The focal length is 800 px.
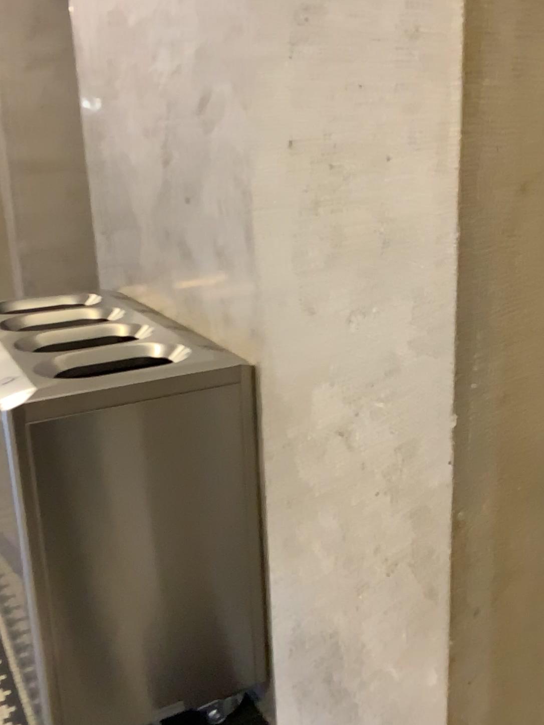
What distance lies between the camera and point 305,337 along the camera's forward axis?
1261 mm

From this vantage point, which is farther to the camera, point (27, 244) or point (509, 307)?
point (27, 244)

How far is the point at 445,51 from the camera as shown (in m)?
0.86

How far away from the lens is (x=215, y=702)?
83.7 inches

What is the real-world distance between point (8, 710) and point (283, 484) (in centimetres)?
133

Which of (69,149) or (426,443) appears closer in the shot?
(426,443)

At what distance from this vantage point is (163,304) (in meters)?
2.41

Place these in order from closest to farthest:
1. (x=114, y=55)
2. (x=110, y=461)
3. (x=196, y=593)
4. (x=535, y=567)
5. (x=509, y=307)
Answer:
1. (x=509, y=307)
2. (x=535, y=567)
3. (x=110, y=461)
4. (x=196, y=593)
5. (x=114, y=55)

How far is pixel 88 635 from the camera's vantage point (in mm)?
1864

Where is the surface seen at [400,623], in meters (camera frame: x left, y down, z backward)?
(-0.18, 0.38, -1.15)

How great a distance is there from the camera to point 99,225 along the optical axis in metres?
2.90

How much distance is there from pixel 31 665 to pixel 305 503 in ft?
4.76

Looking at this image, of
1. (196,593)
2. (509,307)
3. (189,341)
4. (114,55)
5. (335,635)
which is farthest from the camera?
(114,55)

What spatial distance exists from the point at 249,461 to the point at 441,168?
46.9 inches

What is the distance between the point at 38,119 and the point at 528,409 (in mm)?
4142

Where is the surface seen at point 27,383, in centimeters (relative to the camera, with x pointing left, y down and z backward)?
(56, 5, -184)

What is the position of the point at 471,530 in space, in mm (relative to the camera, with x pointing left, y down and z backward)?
(-257, 215, -1028)

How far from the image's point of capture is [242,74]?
4.53 feet

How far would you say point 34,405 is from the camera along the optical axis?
1.68 meters

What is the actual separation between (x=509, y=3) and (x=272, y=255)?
55 centimetres

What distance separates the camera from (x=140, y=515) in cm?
185

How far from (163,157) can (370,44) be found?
131 cm
